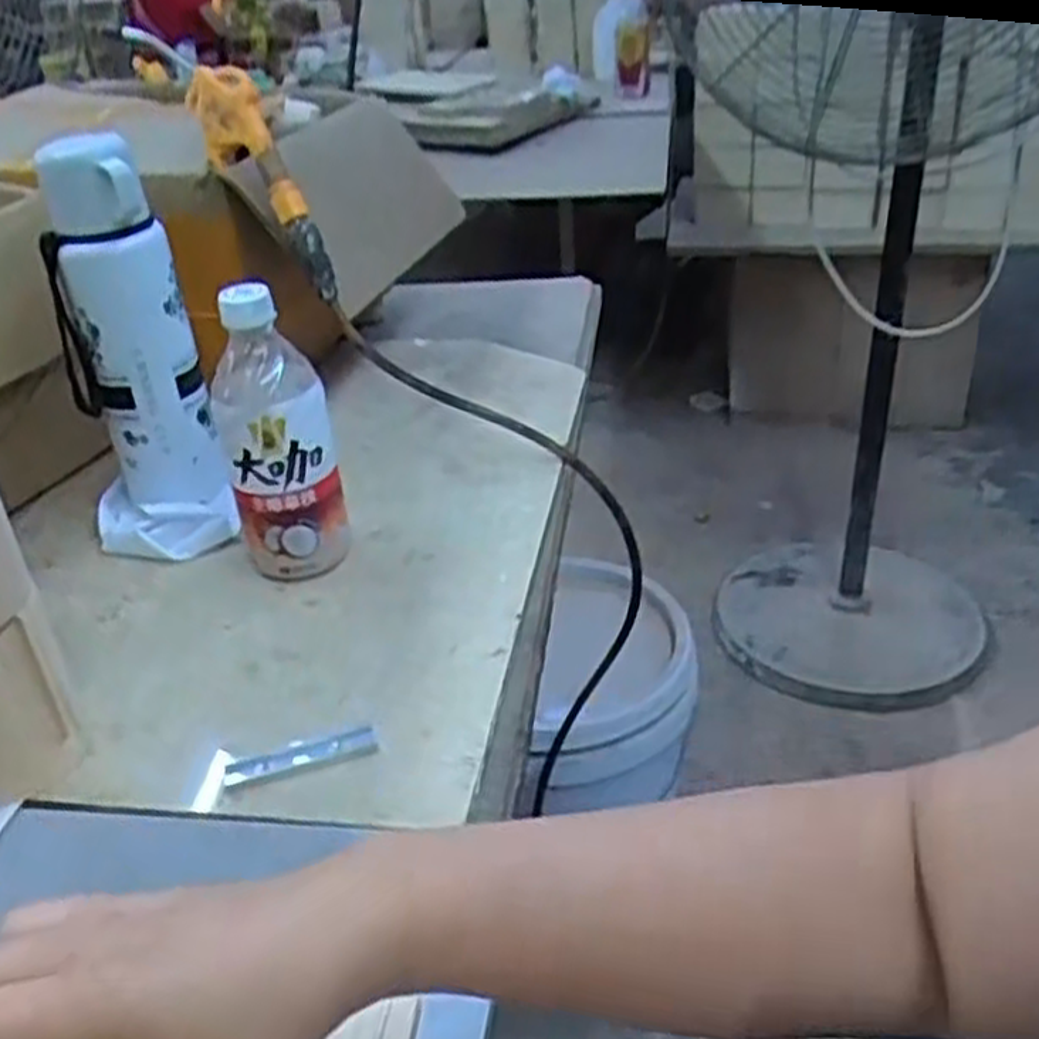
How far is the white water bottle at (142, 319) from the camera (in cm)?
69.9
